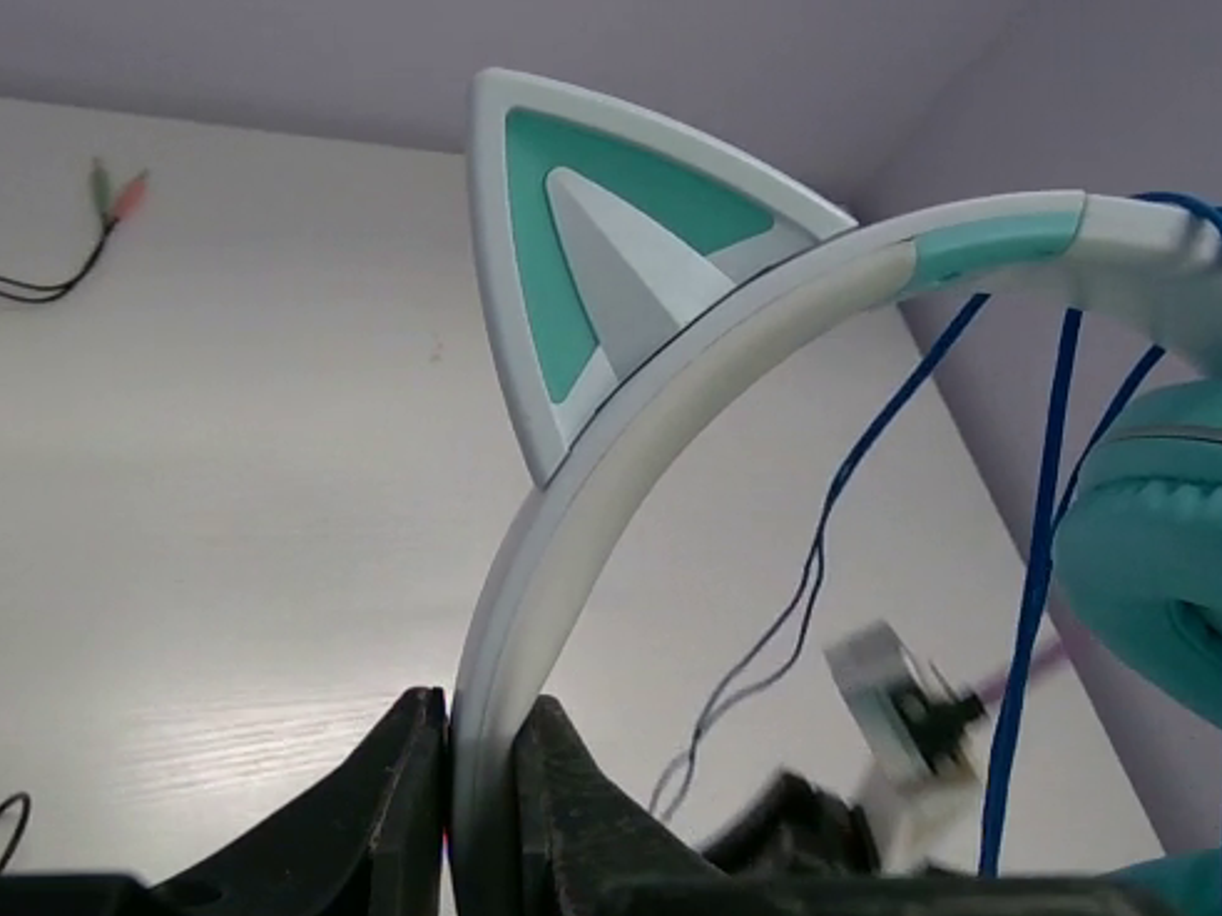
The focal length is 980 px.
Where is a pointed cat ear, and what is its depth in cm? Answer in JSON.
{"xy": [620, 217], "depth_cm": 12.4}
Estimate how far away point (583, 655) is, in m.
0.57
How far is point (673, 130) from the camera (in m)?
0.12
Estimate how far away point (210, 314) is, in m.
0.57
